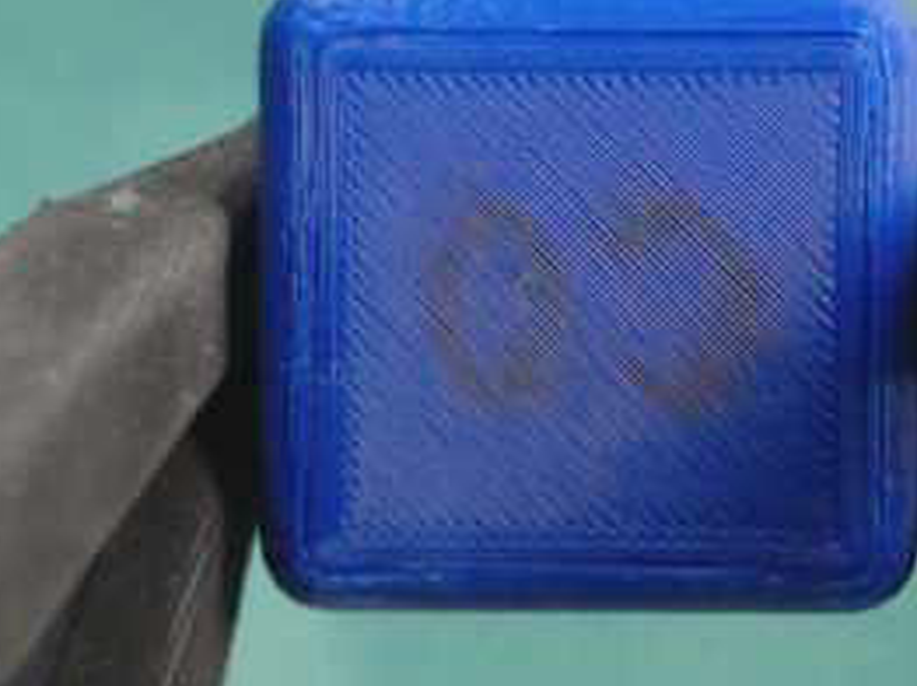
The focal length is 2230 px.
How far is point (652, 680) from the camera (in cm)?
38.9
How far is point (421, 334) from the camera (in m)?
0.134
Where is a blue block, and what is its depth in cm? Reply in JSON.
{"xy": [593, 225], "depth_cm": 13.4}
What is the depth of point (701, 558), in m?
0.135
